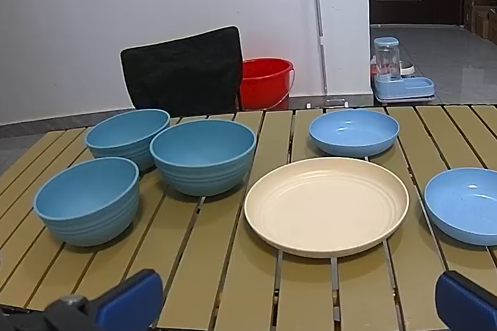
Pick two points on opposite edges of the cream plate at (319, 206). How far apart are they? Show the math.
Physical span ~ 19.4 cm
Edges: (244, 207), (407, 207)
Span in the image = 407 - 244 = 163 px
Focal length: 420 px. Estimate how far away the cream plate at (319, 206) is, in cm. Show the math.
Depth = focal length * physical span / span in the image = 420 * 19.4 / 163 = 50.0 cm
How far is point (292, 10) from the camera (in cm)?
180.3
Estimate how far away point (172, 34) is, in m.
1.889
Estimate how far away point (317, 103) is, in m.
2.001
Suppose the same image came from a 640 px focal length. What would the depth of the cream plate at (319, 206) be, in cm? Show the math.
Depth = focal length * physical span / span in the image = 640 * 19.4 / 163 = 76.2 cm
